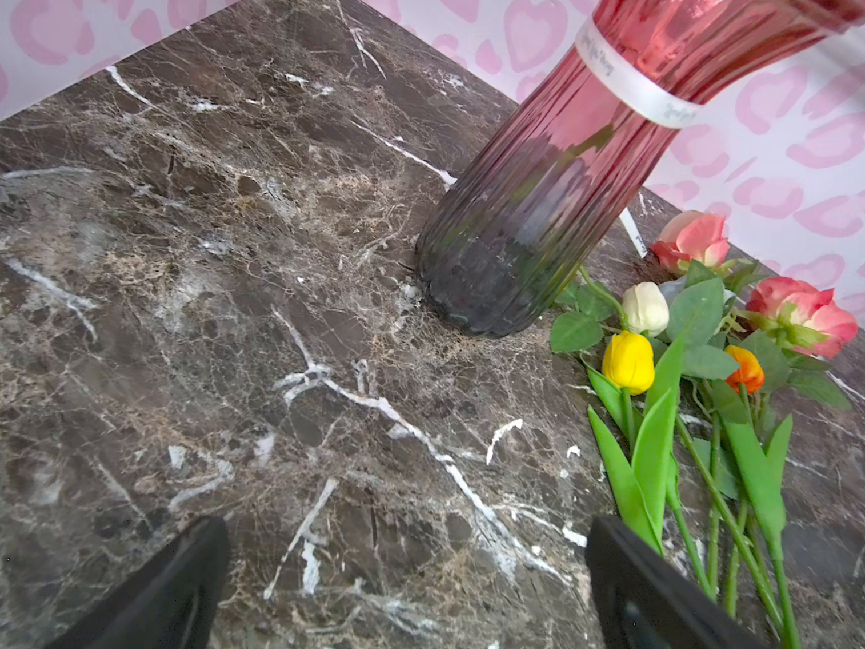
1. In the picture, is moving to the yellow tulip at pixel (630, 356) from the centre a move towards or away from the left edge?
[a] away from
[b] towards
a
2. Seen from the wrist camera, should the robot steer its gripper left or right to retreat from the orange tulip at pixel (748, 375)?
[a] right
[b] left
b
